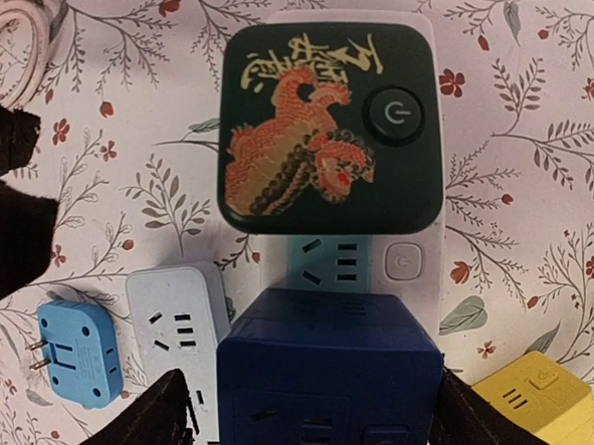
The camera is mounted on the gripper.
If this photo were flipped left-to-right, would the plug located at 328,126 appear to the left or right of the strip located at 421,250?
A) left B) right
B
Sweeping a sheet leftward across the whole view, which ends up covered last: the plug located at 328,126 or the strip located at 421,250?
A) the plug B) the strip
A
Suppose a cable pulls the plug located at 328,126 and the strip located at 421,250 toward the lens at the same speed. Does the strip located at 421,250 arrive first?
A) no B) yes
A
